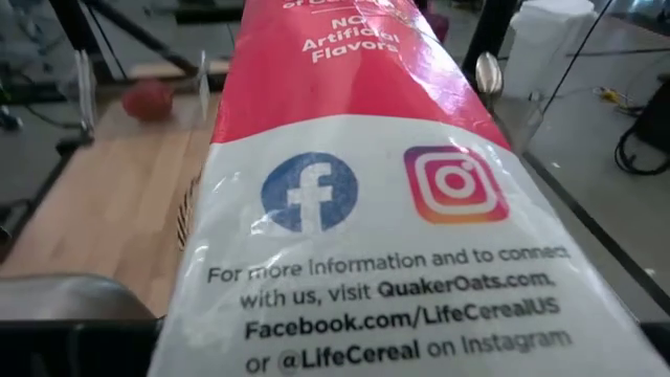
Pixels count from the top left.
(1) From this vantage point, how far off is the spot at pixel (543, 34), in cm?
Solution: That's 211.0 centimetres.
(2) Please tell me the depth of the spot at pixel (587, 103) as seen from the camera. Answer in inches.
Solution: Roughly 94.3 inches from the viewpoint.
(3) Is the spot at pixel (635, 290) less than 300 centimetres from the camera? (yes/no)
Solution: Yes.
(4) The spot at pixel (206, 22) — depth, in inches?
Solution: Around 42.8 inches.
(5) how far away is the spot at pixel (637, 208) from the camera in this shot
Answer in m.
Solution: 1.642 metres.
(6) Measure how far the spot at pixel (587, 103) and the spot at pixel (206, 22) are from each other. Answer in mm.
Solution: That's roughly 2568 millimetres.
